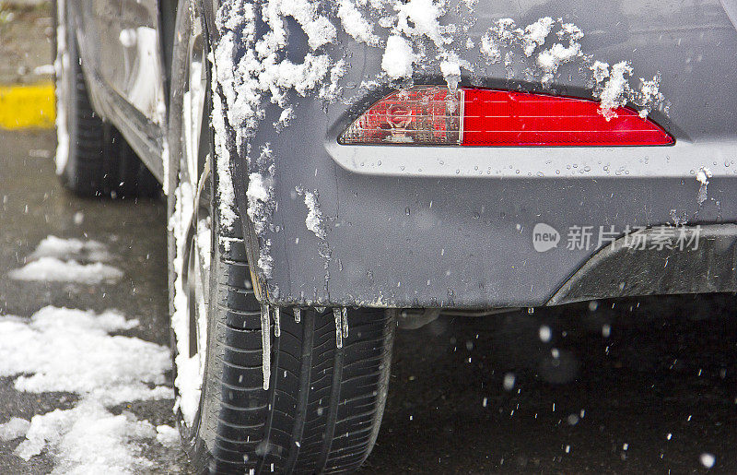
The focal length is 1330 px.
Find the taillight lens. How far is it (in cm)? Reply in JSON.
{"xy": [497, 122], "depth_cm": 144.4}
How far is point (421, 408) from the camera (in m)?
2.036
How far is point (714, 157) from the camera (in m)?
1.453
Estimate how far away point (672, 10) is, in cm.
142.7
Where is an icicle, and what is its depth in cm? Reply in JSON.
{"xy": [265, 345], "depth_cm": 156.9}
